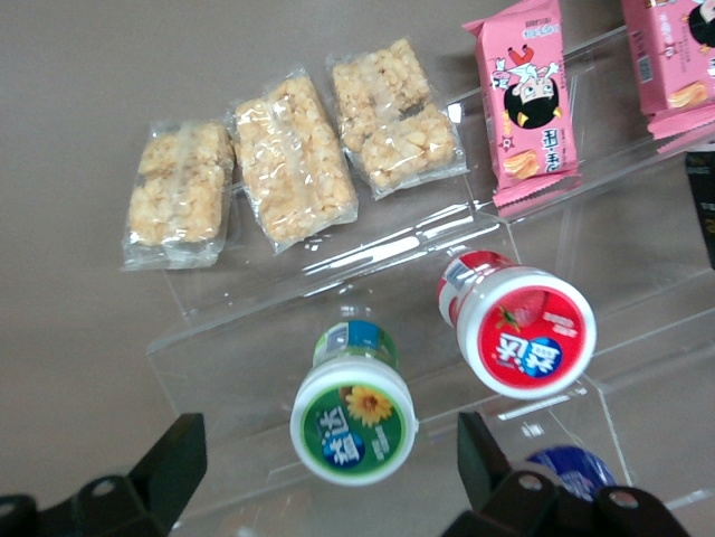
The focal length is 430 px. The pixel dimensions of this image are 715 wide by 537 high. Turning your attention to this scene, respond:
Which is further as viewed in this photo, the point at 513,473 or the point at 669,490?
the point at 669,490

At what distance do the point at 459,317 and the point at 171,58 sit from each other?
11.41 inches

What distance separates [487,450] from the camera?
4.40 inches

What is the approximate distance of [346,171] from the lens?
290 mm

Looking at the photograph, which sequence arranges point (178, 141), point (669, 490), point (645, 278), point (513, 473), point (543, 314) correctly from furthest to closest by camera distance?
point (669, 490) > point (645, 278) > point (178, 141) > point (543, 314) > point (513, 473)

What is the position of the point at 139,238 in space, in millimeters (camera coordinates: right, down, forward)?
(-149, -20, 285)

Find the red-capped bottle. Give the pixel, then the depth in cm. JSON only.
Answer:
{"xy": [523, 331], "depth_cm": 17.8}

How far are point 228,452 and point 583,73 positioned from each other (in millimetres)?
418

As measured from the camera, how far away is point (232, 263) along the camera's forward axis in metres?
0.344

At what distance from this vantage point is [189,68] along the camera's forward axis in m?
0.323

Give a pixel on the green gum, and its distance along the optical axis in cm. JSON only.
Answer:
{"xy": [352, 423], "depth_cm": 18.5}

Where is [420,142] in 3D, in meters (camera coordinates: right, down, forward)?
(0.037, -0.081, 0.276)

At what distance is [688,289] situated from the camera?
345mm

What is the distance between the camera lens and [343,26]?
12.49 inches

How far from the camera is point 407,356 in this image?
353 mm

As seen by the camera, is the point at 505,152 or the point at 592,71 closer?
the point at 505,152

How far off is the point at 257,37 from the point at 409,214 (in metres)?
0.174

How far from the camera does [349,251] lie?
0.341 m

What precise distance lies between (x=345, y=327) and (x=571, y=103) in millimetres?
243
